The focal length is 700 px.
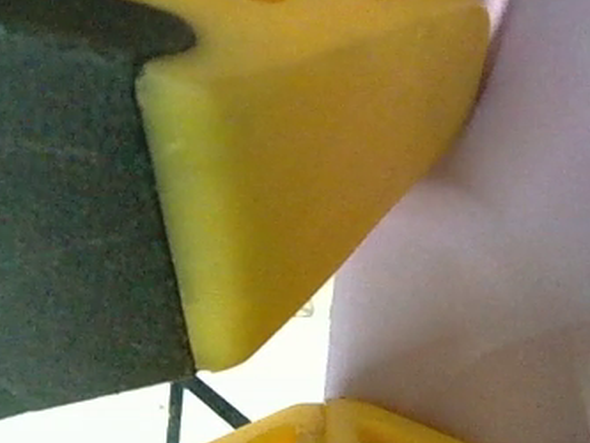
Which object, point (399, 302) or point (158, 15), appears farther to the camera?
point (399, 302)

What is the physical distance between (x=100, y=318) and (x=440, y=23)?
37mm

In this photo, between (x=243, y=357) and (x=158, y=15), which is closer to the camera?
(x=158, y=15)

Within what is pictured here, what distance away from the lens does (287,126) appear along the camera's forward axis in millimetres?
48

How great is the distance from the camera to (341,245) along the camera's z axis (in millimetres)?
65

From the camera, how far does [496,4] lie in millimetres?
69

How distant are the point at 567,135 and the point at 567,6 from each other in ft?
0.04

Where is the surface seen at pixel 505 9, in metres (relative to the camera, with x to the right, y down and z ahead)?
(0.021, -0.021, 0.068)

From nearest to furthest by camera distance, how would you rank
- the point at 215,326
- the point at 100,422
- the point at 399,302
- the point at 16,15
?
the point at 16,15 → the point at 215,326 → the point at 399,302 → the point at 100,422

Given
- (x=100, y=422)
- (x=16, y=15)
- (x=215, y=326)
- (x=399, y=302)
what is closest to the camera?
(x=16, y=15)

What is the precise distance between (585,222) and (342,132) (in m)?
0.03

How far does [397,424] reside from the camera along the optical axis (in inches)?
3.27

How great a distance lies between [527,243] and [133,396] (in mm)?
94

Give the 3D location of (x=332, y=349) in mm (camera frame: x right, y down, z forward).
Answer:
(5, 17, 96)

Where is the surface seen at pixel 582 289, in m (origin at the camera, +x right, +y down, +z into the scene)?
(0.028, 0.007, 0.068)

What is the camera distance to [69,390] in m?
0.07

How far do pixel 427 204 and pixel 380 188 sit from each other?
16mm

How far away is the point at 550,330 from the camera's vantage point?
0.235ft

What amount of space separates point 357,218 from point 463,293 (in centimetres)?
2.0

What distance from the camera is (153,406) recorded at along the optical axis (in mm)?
135

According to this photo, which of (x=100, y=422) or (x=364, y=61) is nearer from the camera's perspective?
(x=364, y=61)

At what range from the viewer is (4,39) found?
0.04 m

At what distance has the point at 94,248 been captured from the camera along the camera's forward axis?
51mm
